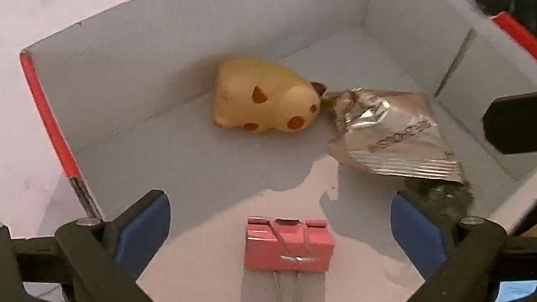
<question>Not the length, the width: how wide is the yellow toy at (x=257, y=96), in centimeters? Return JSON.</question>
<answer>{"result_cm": 4.7}</answer>
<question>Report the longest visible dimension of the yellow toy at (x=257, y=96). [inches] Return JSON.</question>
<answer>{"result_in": 2.9}</answer>
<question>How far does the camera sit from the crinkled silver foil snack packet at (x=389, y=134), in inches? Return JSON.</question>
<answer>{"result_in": 10.9}</answer>
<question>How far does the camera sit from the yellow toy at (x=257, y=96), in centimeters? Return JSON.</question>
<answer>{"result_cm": 29.0}</answer>
